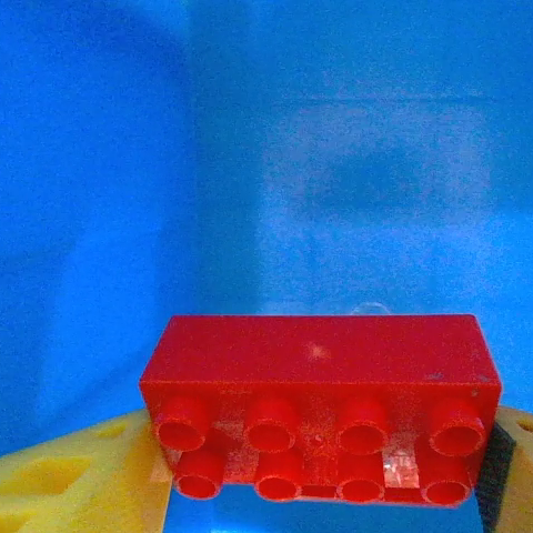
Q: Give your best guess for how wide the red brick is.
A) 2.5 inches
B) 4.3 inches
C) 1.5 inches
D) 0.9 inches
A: C
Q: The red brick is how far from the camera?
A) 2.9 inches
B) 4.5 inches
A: A
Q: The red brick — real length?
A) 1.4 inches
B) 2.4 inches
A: B
